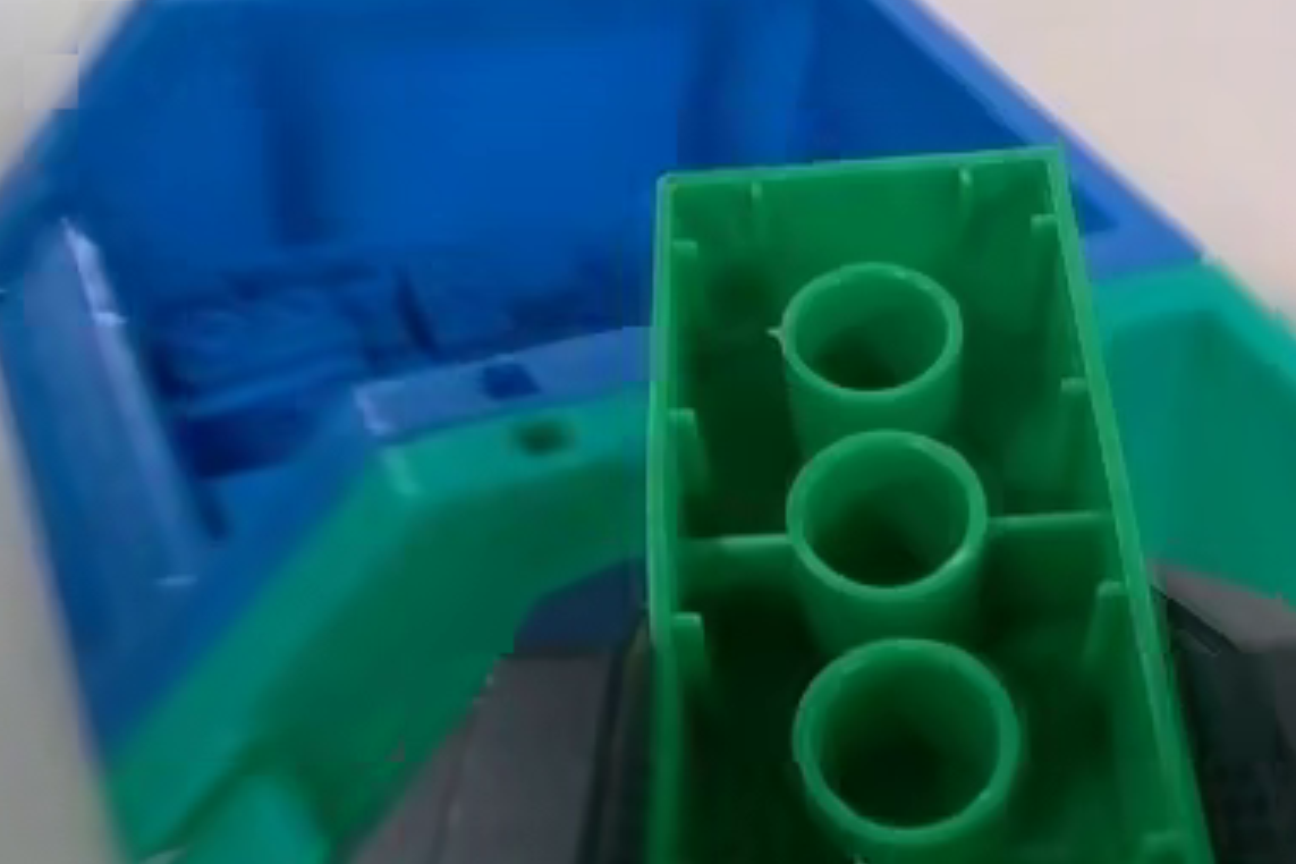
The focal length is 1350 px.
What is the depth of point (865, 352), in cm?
9.5
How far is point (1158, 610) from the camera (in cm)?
7.8
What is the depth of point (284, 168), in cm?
25.2
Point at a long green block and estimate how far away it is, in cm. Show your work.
Position in the image: (909, 661)
Endpoints: (650, 603), (1142, 571)
Span in the image = sqrt((1142 - 650)^2 + (603 - 571)^2) = 493 px
Physical span ≈ 2.8 cm
Distance from the camera = focal length * physical span / span in the image = 1350 * 2.8 / 493 = 7.7 cm
